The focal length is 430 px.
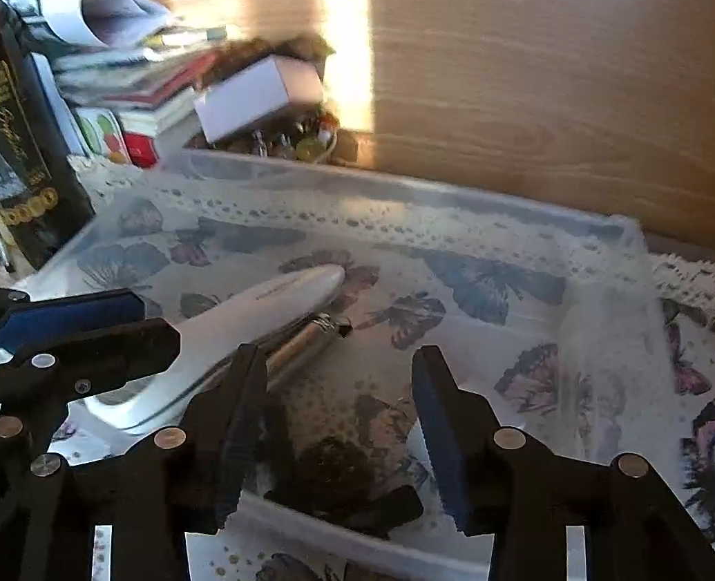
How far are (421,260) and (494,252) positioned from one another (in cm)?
4.8

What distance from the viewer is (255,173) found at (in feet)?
0.766

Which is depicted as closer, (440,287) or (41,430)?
(41,430)

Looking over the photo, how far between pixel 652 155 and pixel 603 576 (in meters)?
0.305

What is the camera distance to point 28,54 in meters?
0.188

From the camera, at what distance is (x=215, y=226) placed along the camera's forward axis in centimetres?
27.2

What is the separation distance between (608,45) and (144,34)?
336 mm

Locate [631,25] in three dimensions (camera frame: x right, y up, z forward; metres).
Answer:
(0.183, 0.166, 0.195)

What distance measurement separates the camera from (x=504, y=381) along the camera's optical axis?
199mm

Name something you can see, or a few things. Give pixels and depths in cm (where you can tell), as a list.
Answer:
- clear plastic bin (588, 239)
- dark wine bottle (1, 115): 18.3 cm
- shiny metal cylinder (306, 340): 20.2 cm
- small white box (264, 91): 24.4 cm

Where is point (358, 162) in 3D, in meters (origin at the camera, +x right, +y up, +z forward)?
(0.002, 0.104, 0.339)

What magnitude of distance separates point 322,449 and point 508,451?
0.115 metres

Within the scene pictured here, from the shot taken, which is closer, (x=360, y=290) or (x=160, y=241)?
(x=360, y=290)

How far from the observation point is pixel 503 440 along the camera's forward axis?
79 mm

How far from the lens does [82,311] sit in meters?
0.122

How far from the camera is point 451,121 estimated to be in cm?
29.1

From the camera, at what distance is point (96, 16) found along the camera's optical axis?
0.695 ft

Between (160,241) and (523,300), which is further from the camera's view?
(160,241)
